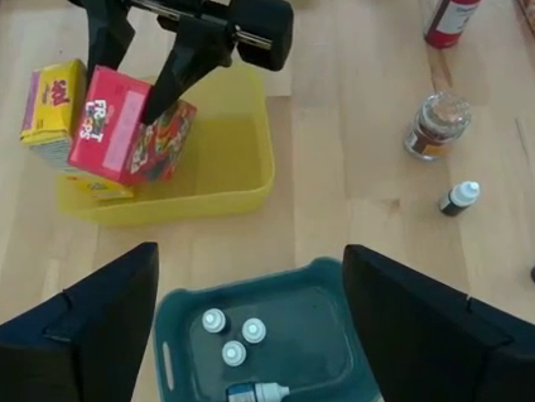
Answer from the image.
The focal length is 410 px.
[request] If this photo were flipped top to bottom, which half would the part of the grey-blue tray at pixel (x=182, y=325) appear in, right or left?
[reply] left
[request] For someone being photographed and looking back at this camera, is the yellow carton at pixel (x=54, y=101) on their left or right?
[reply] right
